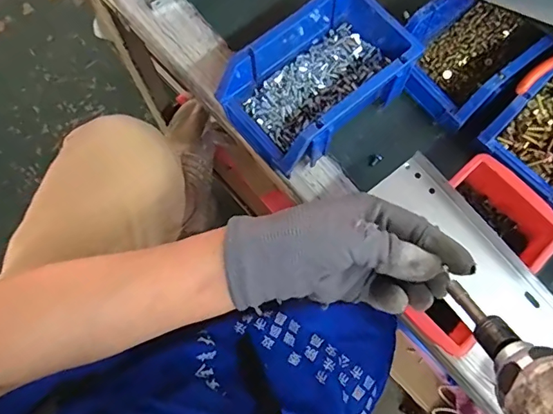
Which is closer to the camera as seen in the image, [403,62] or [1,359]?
[1,359]

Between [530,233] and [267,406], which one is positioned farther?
[267,406]

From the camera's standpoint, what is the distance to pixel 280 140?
430 millimetres

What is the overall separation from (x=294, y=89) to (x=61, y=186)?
0.22 m

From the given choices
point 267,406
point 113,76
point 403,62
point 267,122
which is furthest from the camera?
point 113,76

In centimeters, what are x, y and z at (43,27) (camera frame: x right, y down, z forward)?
(-62.3, -48.4, 130.2)

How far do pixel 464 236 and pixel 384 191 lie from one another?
0.243 feet

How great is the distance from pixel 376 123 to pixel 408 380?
0.46 meters

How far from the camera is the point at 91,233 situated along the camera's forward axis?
42.9cm

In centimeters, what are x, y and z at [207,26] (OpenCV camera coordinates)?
(-7.0, -18.5, 48.2)

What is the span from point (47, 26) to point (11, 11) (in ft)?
0.62

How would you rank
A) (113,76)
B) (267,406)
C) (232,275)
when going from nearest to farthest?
(232,275)
(267,406)
(113,76)

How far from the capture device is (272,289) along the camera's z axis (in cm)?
31.5

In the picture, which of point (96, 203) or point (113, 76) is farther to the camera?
point (113, 76)

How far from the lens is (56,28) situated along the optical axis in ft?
4.29

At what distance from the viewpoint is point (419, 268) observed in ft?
0.97

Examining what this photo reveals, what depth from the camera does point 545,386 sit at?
187 mm

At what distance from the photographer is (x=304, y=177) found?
43.5 centimetres

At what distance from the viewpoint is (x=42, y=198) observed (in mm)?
425

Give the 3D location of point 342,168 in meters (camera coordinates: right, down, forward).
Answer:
(0.063, -0.036, 0.443)

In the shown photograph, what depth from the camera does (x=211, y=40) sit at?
478 millimetres

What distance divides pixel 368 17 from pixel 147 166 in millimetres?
253

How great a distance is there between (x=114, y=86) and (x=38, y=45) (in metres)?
0.21
